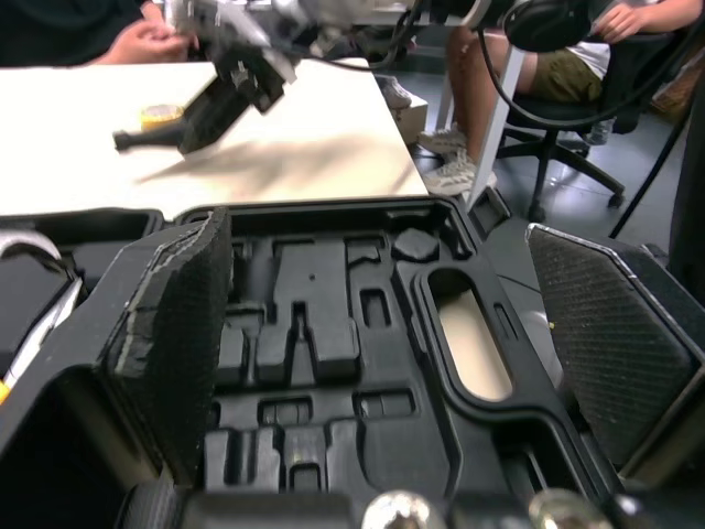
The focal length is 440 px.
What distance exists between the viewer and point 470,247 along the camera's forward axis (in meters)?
0.26

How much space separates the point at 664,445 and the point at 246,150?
37.6 cm

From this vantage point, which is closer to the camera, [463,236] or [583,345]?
[583,345]

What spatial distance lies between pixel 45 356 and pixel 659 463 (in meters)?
0.09

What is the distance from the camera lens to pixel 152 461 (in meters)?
0.06

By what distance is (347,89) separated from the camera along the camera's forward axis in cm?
52.0

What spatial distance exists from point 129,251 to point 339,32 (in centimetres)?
28.6

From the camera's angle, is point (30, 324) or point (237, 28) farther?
point (237, 28)

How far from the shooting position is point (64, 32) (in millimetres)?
808

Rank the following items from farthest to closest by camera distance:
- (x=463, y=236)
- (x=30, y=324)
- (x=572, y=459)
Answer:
(x=463, y=236), (x=30, y=324), (x=572, y=459)

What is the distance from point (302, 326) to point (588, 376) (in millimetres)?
163

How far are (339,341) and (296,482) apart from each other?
0.07m

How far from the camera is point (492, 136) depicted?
1.19m

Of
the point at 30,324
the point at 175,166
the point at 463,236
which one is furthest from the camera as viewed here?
the point at 175,166

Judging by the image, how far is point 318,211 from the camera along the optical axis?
0.28 m

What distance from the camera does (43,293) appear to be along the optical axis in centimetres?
22.5

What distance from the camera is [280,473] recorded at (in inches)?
6.58

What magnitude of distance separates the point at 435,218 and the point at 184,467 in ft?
0.80

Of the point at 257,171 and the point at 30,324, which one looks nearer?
the point at 30,324

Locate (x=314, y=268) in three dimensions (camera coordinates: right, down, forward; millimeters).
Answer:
(-22, 3, 251)

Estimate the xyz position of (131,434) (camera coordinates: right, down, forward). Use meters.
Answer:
(-0.030, 0.024, 0.059)

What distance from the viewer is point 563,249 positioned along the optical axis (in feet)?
0.28

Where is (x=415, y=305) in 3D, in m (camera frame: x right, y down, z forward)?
(0.033, 0.022, 0.228)
